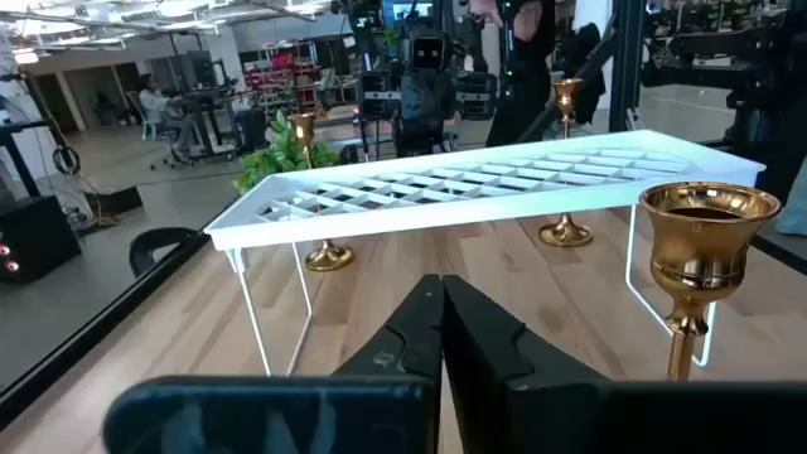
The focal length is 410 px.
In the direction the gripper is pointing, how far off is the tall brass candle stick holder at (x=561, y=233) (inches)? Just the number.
15
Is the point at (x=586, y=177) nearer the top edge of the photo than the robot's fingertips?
yes
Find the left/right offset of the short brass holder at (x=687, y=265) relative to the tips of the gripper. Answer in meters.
0.07 right
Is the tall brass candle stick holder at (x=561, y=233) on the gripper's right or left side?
right
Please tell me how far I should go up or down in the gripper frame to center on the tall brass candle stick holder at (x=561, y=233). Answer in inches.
5 down
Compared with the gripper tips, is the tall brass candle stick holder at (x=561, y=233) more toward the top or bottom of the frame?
top
